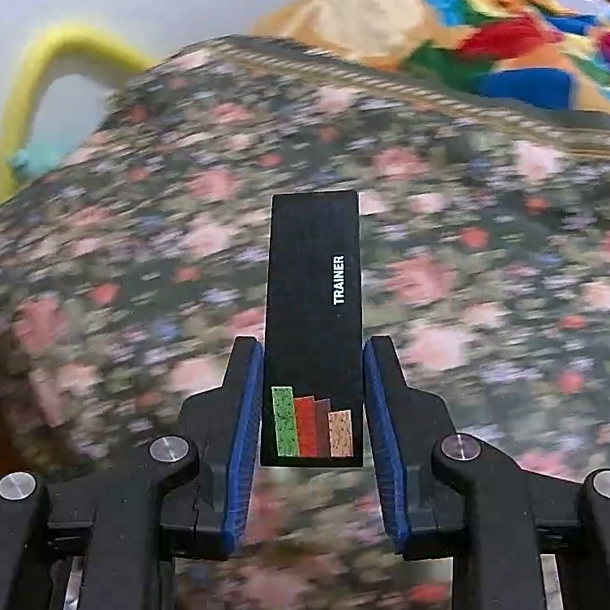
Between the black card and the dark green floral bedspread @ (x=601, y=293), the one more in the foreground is the black card.
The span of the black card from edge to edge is 2.3 cm.
